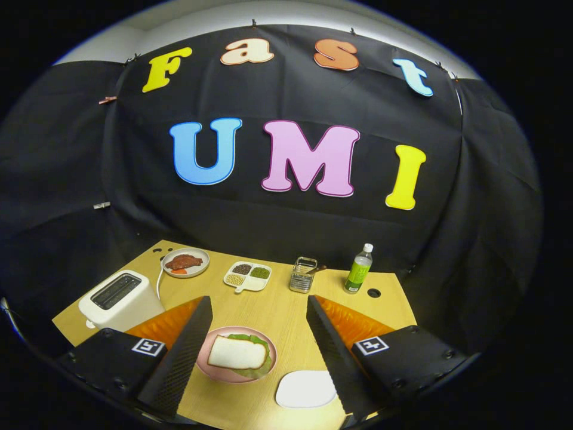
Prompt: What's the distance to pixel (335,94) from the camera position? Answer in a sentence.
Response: The depth of pixel (335,94) is 0.592 meters.

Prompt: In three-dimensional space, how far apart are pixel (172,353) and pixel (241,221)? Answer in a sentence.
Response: distance from pixel (172,353) to pixel (241,221) is roughly 0.779 meters

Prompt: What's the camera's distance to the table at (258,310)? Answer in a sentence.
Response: From where the picture was taken, the table at (258,310) is about 0.524 meters away.

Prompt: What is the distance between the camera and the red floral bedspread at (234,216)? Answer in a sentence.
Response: I can't see the red floral bedspread here.

